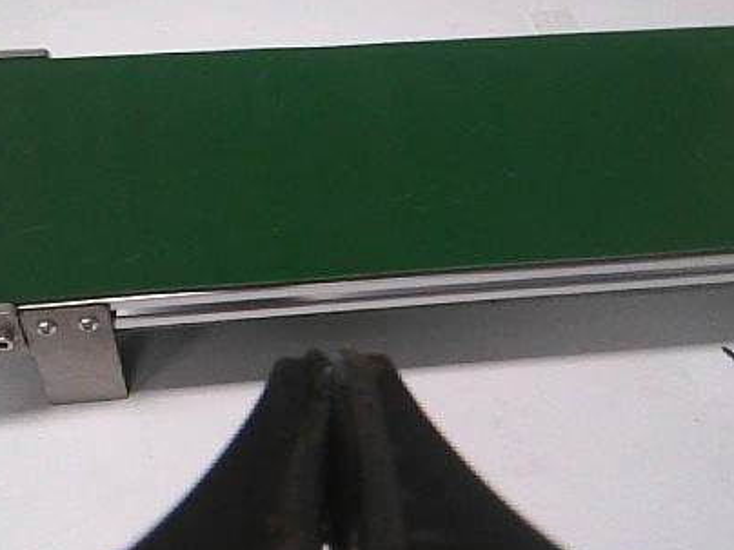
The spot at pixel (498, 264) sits 15 inches from the camera.
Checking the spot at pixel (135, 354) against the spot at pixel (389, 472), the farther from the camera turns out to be the spot at pixel (135, 354).
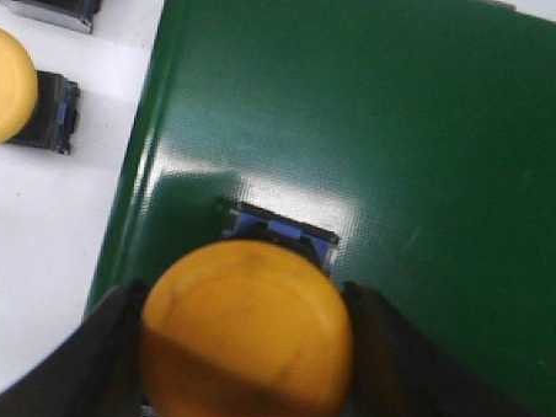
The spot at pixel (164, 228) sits 7 inches from the camera.
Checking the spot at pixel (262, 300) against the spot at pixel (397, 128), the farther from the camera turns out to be the spot at pixel (397, 128).
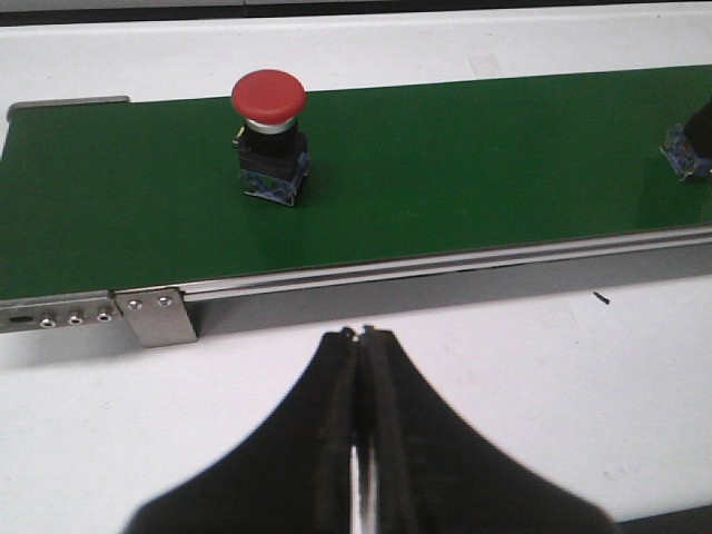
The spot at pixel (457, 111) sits 16 inches from the camera.
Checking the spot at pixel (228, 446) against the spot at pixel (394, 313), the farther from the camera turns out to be the spot at pixel (394, 313).
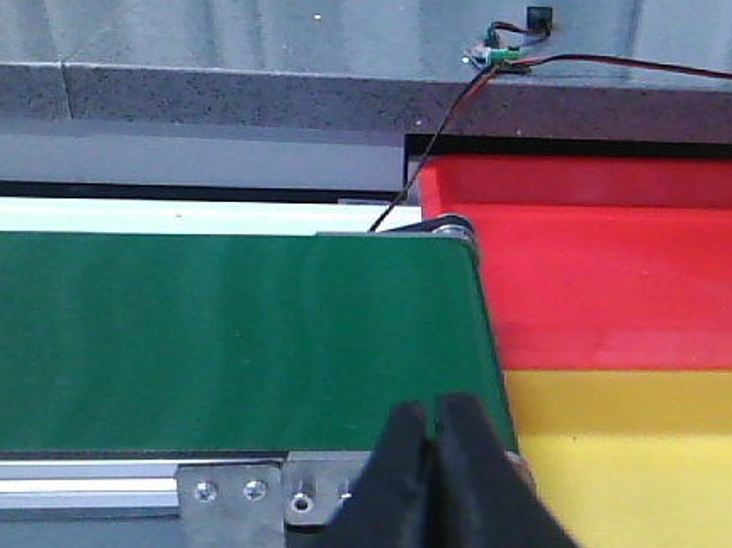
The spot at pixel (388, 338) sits 13 inches from the camera.
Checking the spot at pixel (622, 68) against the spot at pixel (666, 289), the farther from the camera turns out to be the spot at pixel (622, 68).
